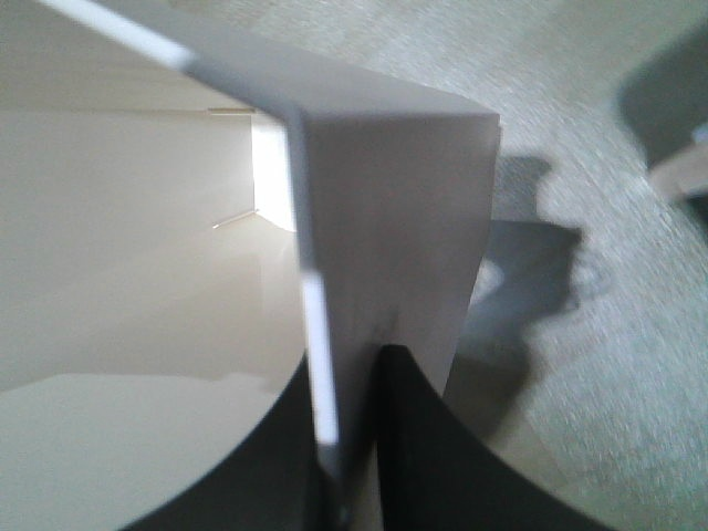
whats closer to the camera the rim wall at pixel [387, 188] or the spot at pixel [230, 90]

The spot at pixel [230, 90]

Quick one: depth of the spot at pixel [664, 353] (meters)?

~0.654m

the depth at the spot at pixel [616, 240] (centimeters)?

~66.5cm

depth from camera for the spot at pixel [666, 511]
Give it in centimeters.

~65.4cm

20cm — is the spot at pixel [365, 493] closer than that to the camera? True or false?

True

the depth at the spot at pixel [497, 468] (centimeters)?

~7.2cm

